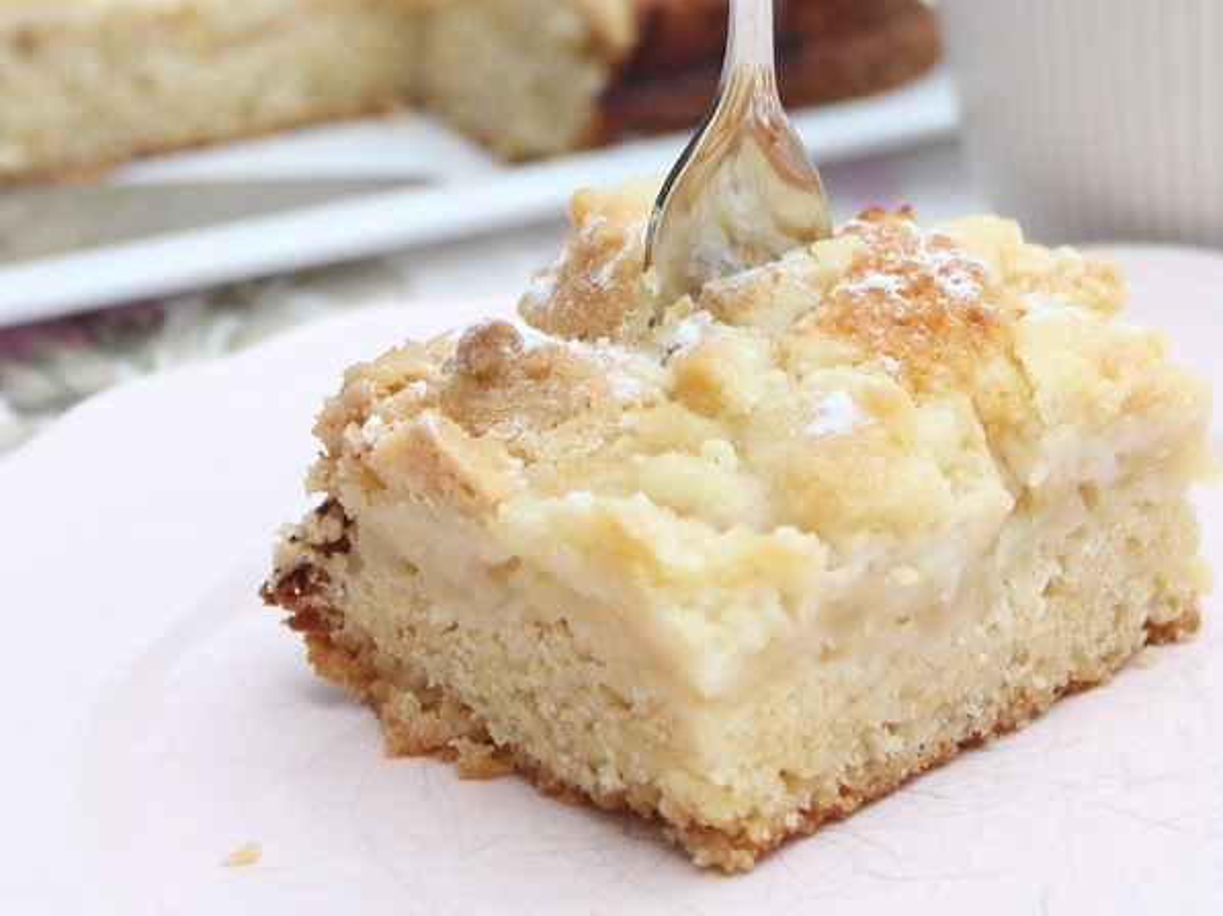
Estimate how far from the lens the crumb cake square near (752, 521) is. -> 41.8 cm.
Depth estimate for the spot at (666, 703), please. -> 41.4 cm.
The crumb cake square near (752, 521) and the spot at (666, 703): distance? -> 2.1 cm.
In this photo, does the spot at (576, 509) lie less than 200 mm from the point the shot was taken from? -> No.
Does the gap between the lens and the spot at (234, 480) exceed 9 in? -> Yes.
